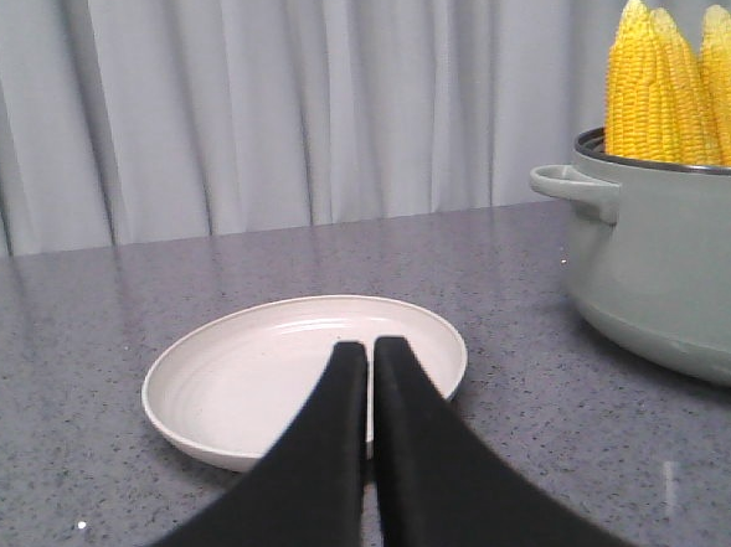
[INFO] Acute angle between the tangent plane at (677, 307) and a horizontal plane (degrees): 85 deg
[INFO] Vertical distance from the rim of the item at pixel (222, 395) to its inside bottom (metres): 0.02 m
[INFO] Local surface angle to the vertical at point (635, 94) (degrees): 26 deg
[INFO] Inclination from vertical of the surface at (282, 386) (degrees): 88 deg
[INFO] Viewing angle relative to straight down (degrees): 70 deg
